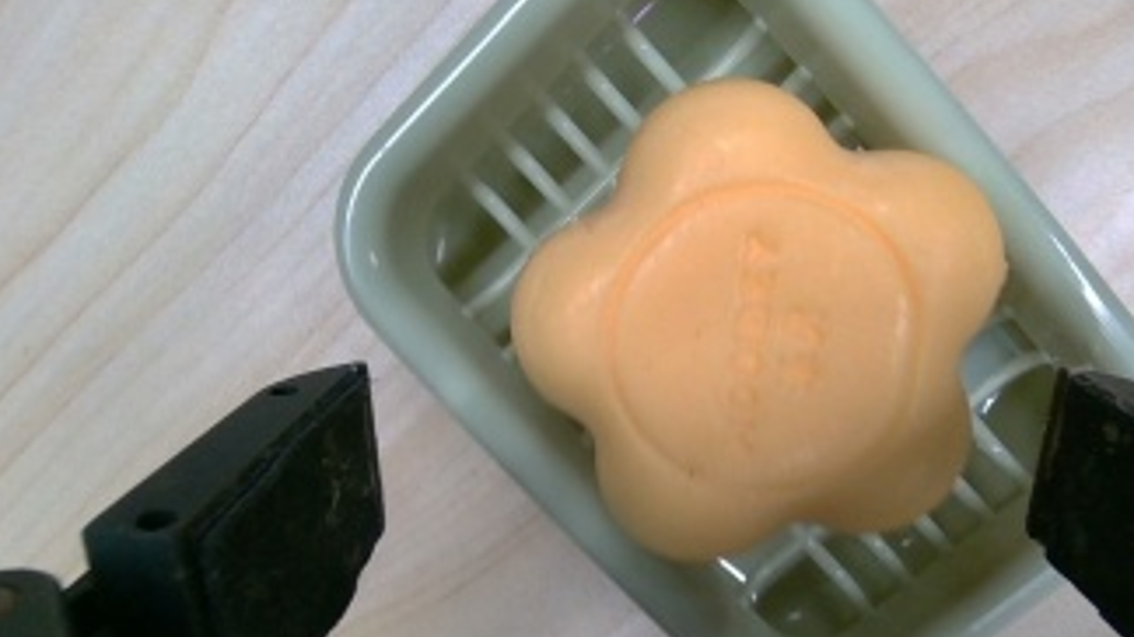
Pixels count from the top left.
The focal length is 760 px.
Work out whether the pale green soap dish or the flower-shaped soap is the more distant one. I'd go with the pale green soap dish.
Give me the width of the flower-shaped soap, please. Somewhere near 6.0 cm.
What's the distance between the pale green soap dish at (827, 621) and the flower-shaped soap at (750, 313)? Approximately 7.3 cm.
